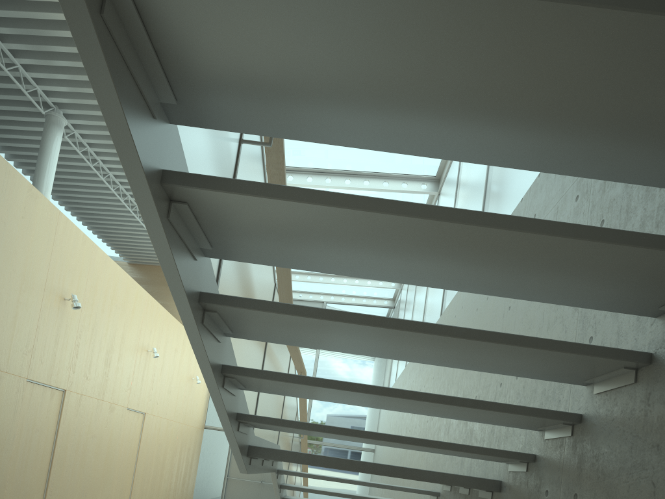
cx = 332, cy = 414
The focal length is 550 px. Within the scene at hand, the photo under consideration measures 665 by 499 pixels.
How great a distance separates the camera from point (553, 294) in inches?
68.6

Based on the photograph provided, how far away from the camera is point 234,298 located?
184 centimetres

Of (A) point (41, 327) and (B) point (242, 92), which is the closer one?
(B) point (242, 92)

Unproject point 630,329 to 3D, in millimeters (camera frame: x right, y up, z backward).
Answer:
(1071, 308, -1985)

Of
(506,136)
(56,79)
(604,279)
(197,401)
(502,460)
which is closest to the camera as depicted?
(506,136)

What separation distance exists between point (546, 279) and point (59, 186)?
9.29m

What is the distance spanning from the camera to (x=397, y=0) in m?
0.94

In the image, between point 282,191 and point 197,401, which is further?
point 197,401

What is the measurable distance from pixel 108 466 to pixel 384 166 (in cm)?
648

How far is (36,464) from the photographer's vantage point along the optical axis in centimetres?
697

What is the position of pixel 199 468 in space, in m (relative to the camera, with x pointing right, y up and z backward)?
(-3.64, -1.46, -15.05)

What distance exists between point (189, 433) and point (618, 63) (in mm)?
13378

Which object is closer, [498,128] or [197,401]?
[498,128]

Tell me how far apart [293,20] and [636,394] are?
1.55 m

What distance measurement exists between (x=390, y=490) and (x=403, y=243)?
8.12 meters

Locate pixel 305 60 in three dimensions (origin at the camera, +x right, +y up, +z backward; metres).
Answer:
(-0.05, 0.71, -1.10)

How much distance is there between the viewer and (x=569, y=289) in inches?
66.4

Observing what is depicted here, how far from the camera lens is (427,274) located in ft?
5.67

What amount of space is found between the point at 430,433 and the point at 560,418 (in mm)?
3775

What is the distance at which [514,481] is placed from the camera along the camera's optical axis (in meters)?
3.03

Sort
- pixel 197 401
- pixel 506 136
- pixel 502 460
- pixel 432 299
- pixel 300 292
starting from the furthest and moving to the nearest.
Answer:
pixel 300 292
pixel 197 401
pixel 432 299
pixel 502 460
pixel 506 136

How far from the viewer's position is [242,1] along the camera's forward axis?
981mm

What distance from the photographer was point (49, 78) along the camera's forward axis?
6033 mm
